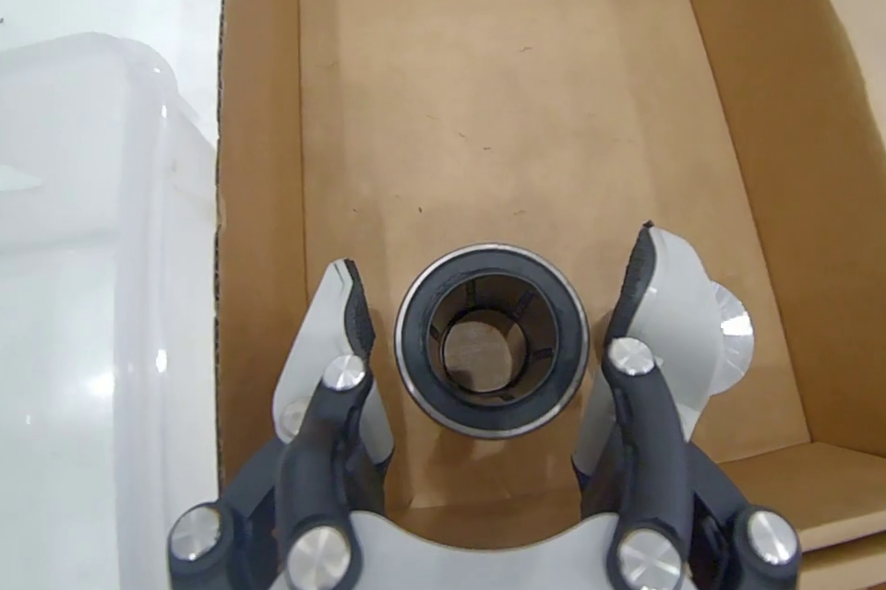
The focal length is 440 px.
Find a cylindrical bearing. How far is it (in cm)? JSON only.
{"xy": [493, 332], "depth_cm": 18.4}
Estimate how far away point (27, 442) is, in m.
0.171
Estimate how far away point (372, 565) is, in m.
0.058
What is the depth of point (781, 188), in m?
0.184
